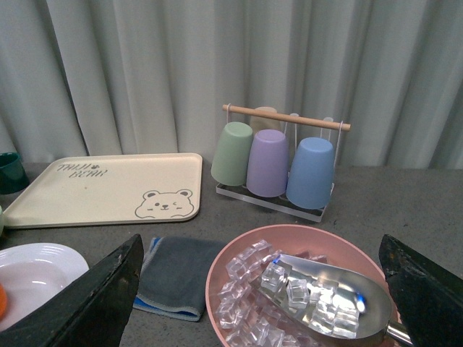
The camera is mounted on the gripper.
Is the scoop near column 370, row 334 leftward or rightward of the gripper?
Right.
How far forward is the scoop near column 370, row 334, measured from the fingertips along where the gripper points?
7.7 cm.
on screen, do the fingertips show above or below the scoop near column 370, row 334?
Above.
